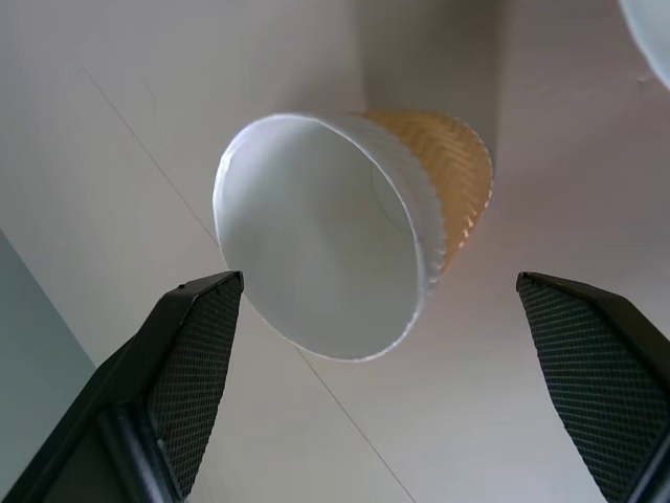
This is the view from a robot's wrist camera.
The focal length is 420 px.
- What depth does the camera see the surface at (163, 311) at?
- ~73mm
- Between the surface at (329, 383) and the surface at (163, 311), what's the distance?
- ~238mm
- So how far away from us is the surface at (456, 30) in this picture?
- ~153mm
